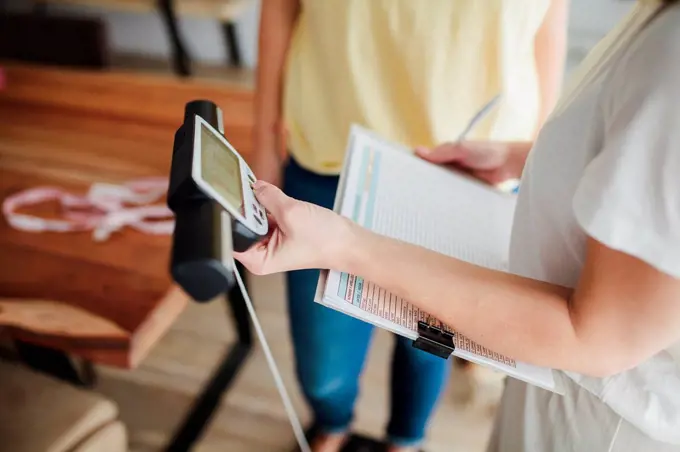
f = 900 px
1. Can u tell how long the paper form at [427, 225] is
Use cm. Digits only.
31.9
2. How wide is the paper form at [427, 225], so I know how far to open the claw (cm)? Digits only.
20.4
